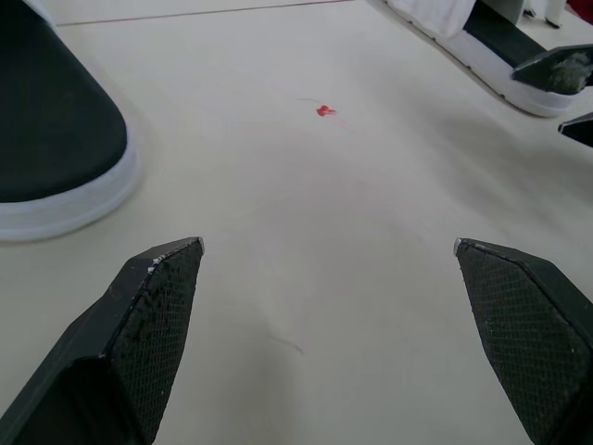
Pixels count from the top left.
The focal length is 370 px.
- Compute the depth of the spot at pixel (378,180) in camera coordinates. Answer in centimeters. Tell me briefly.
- It's about 21.8cm away.
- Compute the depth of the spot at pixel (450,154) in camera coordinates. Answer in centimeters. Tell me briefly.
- It's about 25.4cm away.
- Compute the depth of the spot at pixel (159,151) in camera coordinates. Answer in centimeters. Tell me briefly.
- It's about 18.8cm away.
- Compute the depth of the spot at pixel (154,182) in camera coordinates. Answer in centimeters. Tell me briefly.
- It's about 17.5cm away.
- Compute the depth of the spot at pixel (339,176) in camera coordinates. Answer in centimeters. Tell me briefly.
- It's about 21.2cm away.
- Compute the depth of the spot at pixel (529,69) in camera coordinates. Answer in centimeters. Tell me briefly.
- It's about 24.1cm away.
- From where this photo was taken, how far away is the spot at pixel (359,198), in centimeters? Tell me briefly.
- Roughly 20.4cm from the viewpoint.
